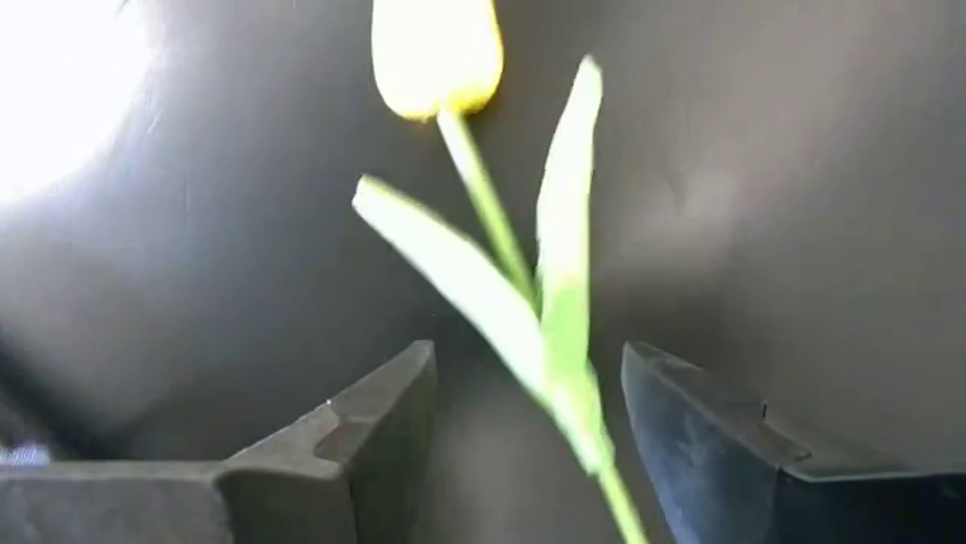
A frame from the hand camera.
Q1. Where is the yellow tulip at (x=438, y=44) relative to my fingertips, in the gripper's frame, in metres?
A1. left: 0.023 metres, up: 0.068 metres, forward: 0.041 metres

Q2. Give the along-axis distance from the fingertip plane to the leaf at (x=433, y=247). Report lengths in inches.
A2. approx. 1.3 inches

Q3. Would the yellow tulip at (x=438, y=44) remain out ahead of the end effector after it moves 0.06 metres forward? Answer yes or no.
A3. no

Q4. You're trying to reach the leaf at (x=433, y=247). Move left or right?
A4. left

